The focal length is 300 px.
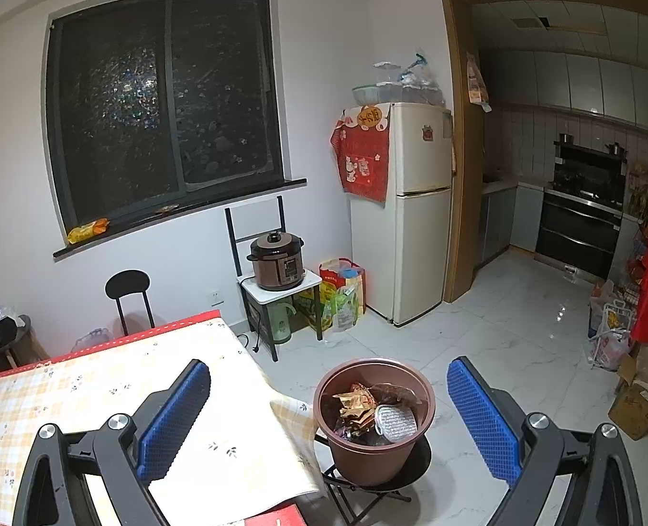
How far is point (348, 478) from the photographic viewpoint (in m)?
0.592

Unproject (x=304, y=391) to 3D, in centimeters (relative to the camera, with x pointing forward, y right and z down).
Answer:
(145.0, -10.5, 67.9)

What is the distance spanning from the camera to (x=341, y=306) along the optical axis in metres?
1.837

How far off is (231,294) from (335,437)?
4.861 ft

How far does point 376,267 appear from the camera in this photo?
1882 millimetres

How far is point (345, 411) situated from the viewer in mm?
534

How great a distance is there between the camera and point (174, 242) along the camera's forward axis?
150.7 centimetres

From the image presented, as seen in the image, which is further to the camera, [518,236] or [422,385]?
[518,236]

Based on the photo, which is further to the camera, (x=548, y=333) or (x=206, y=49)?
(x=548, y=333)

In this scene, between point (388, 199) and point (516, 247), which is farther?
point (516, 247)

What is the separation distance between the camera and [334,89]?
174.2 centimetres

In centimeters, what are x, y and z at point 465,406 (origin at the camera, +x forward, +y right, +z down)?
(9.3, 5.4, 5.4)

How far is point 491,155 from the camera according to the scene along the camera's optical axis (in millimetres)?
2983

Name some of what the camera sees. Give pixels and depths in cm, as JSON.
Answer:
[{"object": "small black folding stool", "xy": [416, 466], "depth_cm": 63.0}, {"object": "fridge", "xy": [417, 210], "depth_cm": 160.2}, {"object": "brown round bin", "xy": [372, 428], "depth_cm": 53.0}, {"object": "rice cooker", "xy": [277, 261], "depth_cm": 147.8}, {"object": "black chair", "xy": [127, 288], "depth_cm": 115.4}]

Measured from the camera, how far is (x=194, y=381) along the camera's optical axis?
99mm

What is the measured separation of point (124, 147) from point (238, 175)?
0.752m

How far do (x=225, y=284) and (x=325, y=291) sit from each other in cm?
64.2

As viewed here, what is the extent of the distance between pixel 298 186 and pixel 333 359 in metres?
1.094
